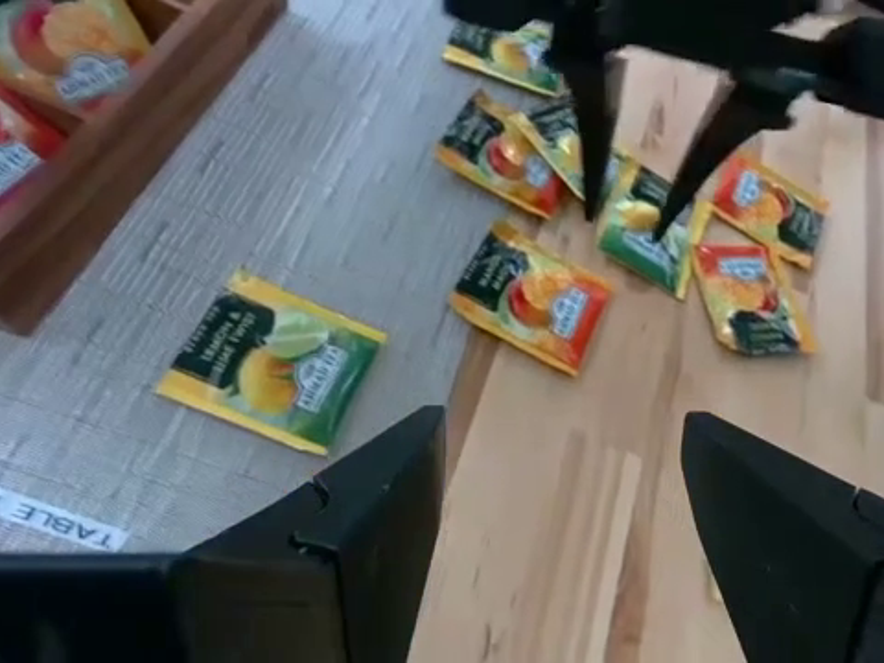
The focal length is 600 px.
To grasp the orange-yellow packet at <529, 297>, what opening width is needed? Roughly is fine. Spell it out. Seven centimetres
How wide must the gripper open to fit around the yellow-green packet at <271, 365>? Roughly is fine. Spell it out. Seven centimetres
